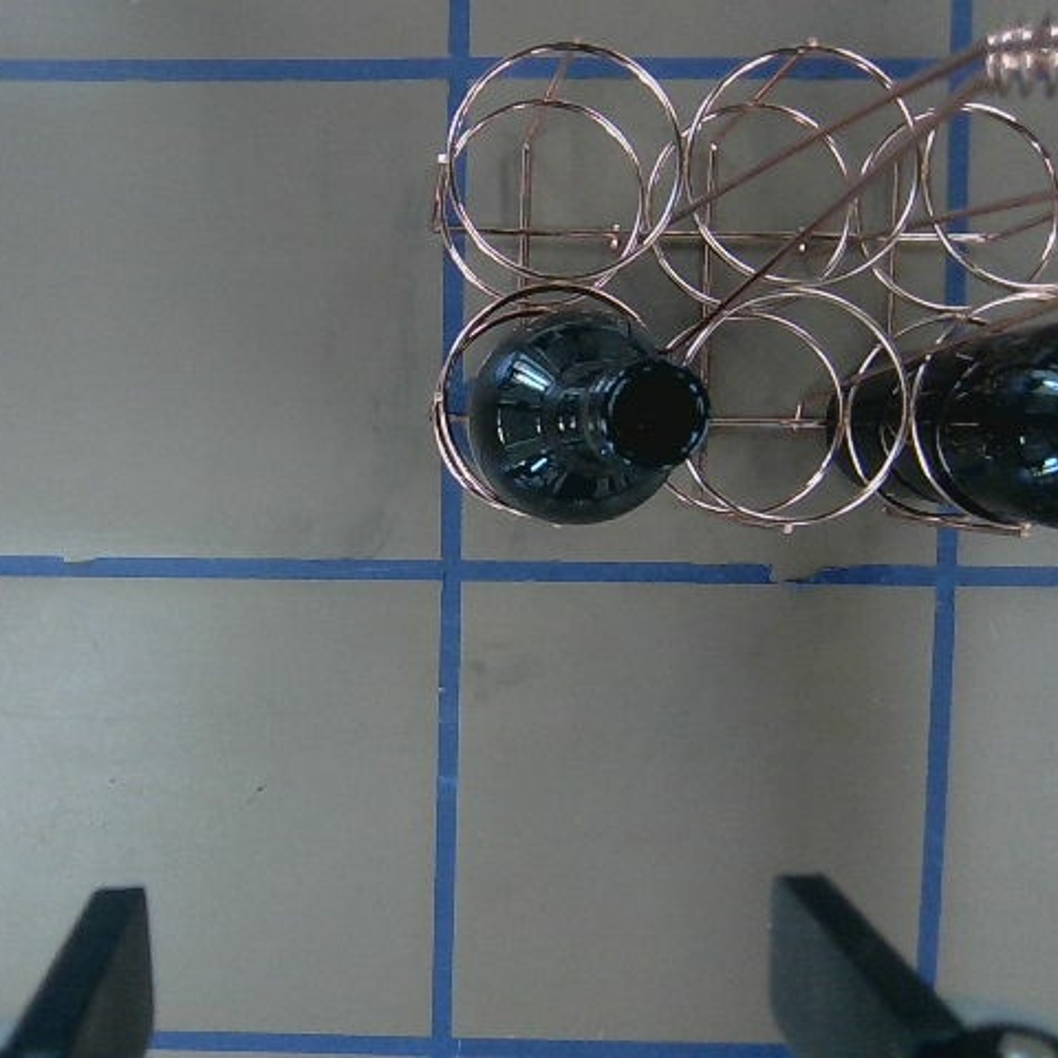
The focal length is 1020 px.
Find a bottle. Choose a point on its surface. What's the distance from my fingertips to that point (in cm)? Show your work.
Where the fingertips would meet: pixel (454, 905), depth ≈ 16.0 cm
Bottle: pixel (585, 417), depth ≈ 25.3 cm
Forward = object depth - fingertip depth = 25.3 - 16.0 = 9.3 cm
Right of the fingertips ≈ 3.9 cm
Down from the fingertips ≈ -8.6 cm
Distance = sqrt(forward^2 + right^2 + down^2) = sqrt(9.3^2 + 3.9^2 + (-8.6)^2) = 13.3 cm
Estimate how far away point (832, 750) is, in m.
0.49
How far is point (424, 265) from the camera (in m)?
0.49
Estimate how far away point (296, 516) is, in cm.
49.6
